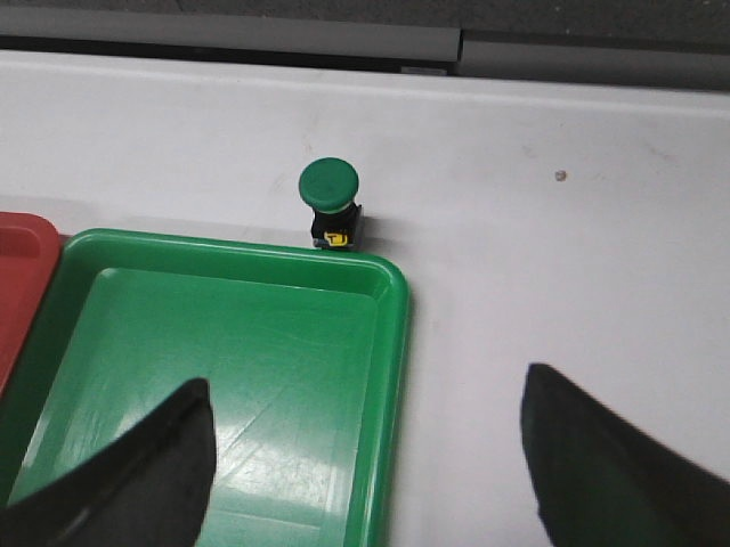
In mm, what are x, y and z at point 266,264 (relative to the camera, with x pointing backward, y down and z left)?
(-390, 3, 66)

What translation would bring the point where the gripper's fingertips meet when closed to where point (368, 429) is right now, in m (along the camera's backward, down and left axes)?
(-0.220, 0.069, -0.002)

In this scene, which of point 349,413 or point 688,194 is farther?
point 688,194

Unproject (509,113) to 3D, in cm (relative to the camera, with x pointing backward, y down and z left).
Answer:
(-45.7, -11.9, -12.0)

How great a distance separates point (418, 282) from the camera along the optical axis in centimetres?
39.8

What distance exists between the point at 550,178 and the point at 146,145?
1.068 ft

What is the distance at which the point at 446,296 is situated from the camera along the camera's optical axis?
0.392 m

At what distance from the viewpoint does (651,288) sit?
0.385m

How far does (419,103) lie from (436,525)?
31.8 cm

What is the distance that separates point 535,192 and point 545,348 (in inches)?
4.78

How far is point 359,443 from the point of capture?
347 millimetres

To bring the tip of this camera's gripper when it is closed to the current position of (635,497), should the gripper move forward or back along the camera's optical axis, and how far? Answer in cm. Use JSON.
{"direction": "back", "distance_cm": 4.6}

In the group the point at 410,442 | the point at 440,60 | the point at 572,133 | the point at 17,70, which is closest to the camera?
the point at 410,442

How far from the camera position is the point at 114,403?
0.373 metres

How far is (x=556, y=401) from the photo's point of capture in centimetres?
9.6

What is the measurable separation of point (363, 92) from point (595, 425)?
426 mm

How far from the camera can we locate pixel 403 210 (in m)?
0.425

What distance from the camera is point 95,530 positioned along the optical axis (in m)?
0.066

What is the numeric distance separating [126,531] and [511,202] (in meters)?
0.384

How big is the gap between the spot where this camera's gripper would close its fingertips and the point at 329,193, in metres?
0.242

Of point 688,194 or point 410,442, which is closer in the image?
point 410,442

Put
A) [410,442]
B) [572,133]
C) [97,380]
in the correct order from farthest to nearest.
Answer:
[572,133], [97,380], [410,442]

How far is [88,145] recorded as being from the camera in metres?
0.472

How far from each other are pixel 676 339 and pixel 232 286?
30.3cm

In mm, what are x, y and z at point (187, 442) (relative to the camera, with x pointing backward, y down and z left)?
(-96, 31, 30)

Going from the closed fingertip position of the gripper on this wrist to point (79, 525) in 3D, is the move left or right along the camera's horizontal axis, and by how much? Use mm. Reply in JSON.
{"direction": "left", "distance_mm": 36}

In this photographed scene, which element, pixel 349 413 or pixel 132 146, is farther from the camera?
pixel 132 146
